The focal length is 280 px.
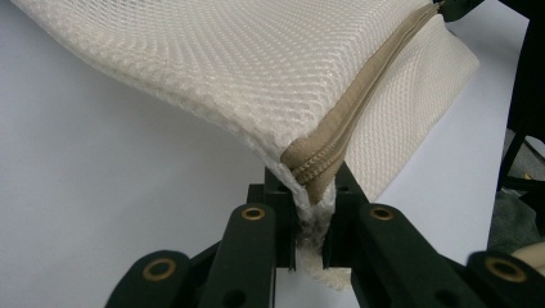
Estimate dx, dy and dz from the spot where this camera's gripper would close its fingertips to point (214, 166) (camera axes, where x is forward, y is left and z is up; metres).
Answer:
(0.017, 0.037, 0.001)

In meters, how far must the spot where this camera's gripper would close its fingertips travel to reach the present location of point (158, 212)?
0.060

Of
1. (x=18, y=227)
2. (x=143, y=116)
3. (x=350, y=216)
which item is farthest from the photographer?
(x=143, y=116)

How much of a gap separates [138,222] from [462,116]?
244mm

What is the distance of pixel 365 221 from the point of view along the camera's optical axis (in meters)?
0.064

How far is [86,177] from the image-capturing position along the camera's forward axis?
114 mm

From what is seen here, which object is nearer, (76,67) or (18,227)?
(18,227)

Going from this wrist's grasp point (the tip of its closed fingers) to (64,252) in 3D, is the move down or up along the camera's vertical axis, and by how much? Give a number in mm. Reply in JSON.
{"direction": "down", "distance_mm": 29}

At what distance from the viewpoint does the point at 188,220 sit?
11.7cm

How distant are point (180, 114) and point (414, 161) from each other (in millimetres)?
146

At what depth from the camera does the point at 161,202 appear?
0.118 m

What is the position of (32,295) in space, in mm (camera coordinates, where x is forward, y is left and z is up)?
(90, 78, -46)

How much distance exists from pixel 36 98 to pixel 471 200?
24.6 centimetres

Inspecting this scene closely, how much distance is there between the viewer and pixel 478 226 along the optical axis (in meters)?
0.166

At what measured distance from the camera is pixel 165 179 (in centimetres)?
12.3

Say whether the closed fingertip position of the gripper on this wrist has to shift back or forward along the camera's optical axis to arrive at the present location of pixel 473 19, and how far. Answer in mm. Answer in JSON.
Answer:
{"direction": "forward", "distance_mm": 236}

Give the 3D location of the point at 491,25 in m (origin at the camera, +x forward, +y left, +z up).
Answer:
(0.357, -0.286, 0.167)

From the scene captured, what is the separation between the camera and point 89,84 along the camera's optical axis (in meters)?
0.137

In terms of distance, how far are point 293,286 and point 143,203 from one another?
0.228ft

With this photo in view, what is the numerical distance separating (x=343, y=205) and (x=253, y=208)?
23 millimetres

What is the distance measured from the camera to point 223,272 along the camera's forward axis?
0.051m

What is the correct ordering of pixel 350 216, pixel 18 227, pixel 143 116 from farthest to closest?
pixel 143 116 > pixel 18 227 > pixel 350 216

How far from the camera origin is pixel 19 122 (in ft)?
0.384

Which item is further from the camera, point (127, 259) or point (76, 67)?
point (76, 67)

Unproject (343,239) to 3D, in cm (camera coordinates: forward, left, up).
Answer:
(7.4, -1.9, -2.3)

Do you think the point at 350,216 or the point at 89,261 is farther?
the point at 89,261
